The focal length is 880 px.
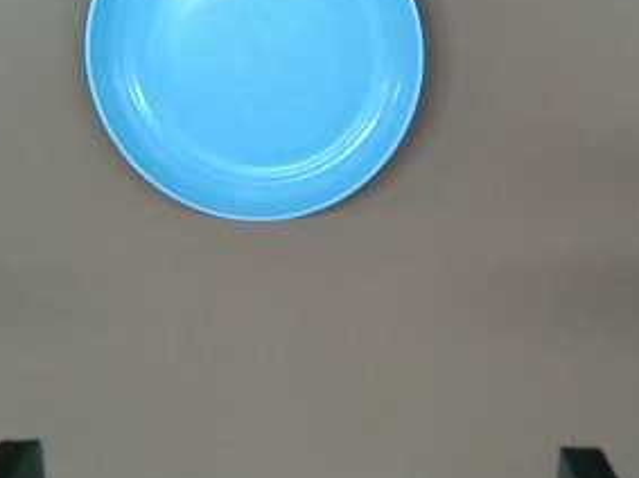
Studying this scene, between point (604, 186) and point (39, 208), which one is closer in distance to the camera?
point (604, 186)

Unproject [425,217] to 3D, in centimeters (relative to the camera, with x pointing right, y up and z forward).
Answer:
(6.7, 1.4, 54.6)

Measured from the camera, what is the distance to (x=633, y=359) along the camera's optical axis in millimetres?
561

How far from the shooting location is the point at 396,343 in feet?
1.878

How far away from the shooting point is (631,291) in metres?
0.548

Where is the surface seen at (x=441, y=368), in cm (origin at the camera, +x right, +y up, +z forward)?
(8.0, -8.3, 57.5)

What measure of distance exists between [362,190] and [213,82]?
0.113 meters

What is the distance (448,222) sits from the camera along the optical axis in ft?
1.791

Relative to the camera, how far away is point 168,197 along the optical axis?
1.829 ft

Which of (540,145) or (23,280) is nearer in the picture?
(540,145)

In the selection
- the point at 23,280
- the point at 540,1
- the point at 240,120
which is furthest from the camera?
the point at 23,280

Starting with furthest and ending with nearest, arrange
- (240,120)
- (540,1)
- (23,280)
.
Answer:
1. (23,280)
2. (240,120)
3. (540,1)

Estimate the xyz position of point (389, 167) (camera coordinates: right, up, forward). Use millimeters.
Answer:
(44, 45, 539)

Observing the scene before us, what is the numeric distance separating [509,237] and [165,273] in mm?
220

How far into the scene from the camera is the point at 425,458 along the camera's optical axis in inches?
23.42

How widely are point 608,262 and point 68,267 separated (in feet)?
1.130

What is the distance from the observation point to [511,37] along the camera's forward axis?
1.669 ft

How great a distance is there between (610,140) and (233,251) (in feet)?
0.804

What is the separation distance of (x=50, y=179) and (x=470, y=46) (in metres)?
0.276

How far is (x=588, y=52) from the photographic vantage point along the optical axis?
1.663 ft

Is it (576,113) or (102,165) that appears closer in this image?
(576,113)

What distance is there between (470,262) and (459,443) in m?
0.125

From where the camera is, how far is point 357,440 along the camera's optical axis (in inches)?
23.44
